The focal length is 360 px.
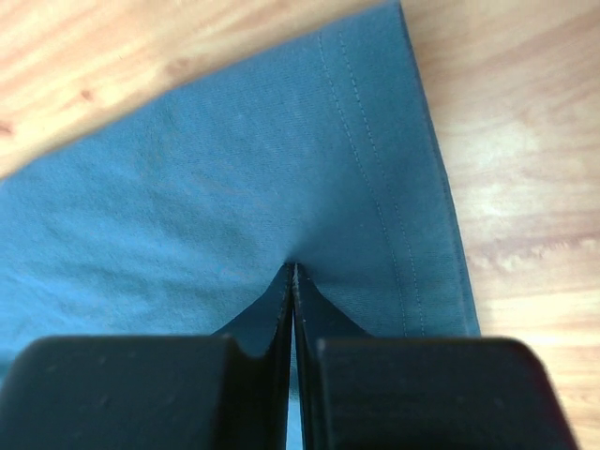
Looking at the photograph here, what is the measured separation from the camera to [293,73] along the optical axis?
11.2cm

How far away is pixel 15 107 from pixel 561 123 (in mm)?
203

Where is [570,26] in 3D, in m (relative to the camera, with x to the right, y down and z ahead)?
(0.070, -0.050, 0.092)

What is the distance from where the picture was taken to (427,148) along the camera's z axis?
0.112 meters

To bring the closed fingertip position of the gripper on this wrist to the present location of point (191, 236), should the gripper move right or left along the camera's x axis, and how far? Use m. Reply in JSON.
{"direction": "left", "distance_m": 0.042}

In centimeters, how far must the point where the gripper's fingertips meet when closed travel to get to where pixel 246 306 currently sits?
2.8

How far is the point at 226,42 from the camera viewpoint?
117 millimetres

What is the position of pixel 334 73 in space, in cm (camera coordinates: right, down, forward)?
(1.2, -4.5, 10.9)

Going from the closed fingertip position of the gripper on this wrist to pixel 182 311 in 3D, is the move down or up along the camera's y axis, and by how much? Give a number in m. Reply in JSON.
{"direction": "down", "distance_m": 0.021}

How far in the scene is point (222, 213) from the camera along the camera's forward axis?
142mm

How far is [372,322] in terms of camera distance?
0.477ft

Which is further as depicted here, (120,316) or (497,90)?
(120,316)

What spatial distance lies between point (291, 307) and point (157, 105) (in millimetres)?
86

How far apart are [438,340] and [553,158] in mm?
100

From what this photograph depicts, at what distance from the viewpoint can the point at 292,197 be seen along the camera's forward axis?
13.1 cm

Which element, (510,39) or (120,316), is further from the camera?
(120,316)

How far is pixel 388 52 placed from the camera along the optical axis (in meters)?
0.103

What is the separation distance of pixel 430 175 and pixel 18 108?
0.555 ft

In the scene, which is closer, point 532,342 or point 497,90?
point 497,90

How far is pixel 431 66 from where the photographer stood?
0.341ft

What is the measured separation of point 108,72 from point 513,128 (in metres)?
0.140

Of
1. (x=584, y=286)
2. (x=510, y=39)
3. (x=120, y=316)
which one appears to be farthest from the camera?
(x=120, y=316)

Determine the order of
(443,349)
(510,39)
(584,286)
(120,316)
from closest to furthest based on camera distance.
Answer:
(443,349), (510,39), (584,286), (120,316)

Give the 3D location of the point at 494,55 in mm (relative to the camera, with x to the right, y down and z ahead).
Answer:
(55, -46, 99)

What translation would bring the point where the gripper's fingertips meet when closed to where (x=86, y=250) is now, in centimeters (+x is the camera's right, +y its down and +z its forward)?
(-9.6, -0.8, 1.9)

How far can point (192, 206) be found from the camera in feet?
0.473

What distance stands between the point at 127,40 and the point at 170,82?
0.066 ft
